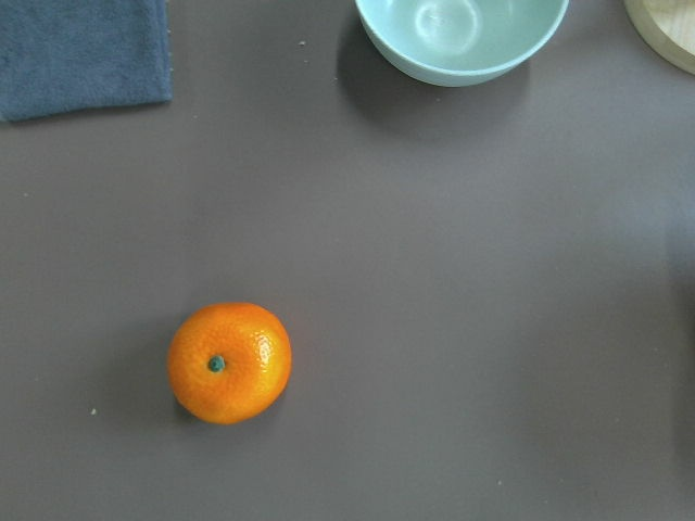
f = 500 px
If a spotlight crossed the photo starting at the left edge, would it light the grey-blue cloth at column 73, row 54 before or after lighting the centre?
before
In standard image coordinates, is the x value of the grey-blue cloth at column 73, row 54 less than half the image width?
yes
